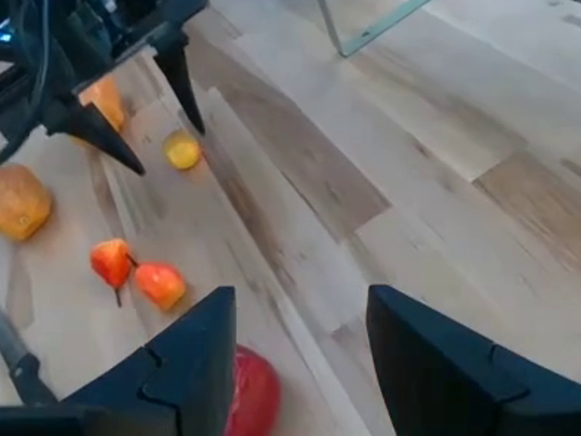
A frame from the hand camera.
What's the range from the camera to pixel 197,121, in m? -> 0.382 metres
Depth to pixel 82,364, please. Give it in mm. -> 326 millimetres
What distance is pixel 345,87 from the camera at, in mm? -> 388 millimetres
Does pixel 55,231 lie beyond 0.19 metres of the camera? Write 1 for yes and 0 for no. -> 1
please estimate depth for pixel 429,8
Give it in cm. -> 40.6 centimetres
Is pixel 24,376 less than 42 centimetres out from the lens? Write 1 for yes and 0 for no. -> 1
